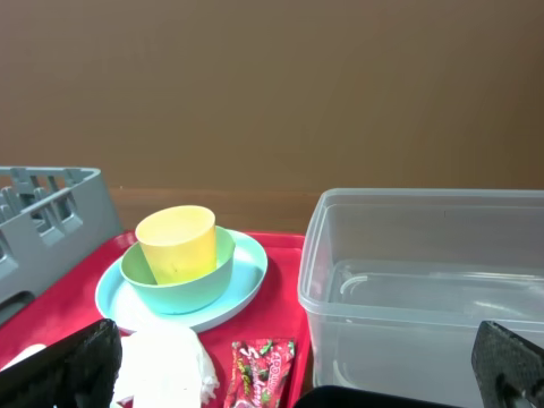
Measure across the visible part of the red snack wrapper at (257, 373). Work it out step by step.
Physical span ≈ 4.5 cm
Opposite edges: (232, 373), (288, 373)
Span in the image = 288 - 232 = 56 px
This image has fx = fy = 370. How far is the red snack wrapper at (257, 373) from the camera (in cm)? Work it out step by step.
Distance = focal length · physical span / span in the image = 370 · 4.5 / 56 = 29.7 cm
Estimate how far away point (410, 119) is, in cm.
55.8
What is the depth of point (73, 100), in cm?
65.4
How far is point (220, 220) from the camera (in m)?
0.558
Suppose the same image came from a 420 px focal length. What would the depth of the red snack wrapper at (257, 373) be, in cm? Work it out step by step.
Distance = focal length · physical span / span in the image = 420 · 4.5 / 56 = 33.8 cm
